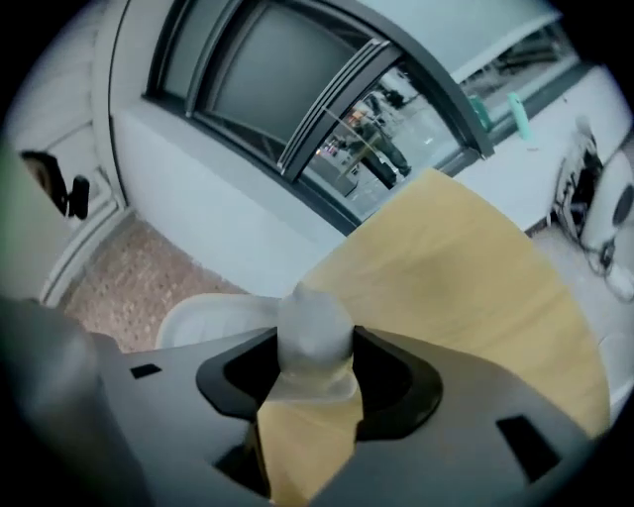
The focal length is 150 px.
The depth of point (x=229, y=286) is 108.5 cm.
The camera is separated from point (x=240, y=136) by 69.7 cm.
The distance from the camera to point (x=296, y=209) is 76.1 cm.
Between point (x=327, y=220) and point (x=240, y=136), the distance is 73.5 cm.
From the viewpoint of this photo, point (x=217, y=215) is 74.4 cm away.
Looking through the camera, point (x=327, y=220) is about 83.8 cm away.
